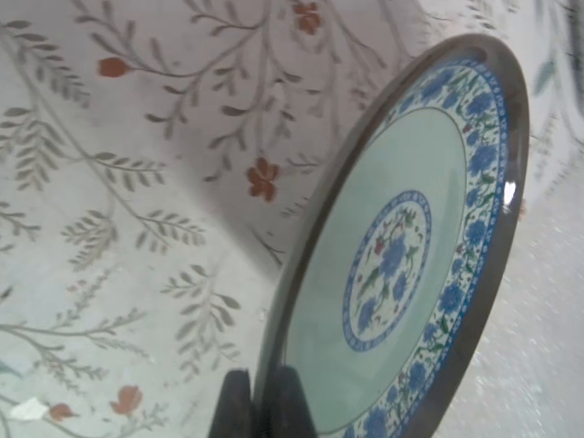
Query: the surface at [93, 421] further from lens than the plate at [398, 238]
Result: yes
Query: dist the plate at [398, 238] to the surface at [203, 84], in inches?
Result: ~3.7 inches
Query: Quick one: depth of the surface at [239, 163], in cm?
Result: ~17.7 centimetres
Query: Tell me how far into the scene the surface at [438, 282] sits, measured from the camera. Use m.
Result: ~0.165 metres
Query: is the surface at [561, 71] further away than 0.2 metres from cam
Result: yes
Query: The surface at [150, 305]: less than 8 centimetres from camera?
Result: no
